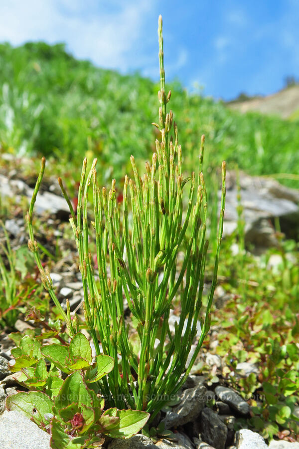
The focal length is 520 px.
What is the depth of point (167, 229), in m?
0.25
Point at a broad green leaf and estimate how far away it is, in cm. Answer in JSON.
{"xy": [31, 405], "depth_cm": 25.1}
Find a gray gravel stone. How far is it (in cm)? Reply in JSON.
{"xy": [187, 407], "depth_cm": 28.9}
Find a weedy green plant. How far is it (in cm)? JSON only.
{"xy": [142, 271], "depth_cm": 25.1}
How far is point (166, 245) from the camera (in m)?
0.25
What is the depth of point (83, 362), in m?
0.25
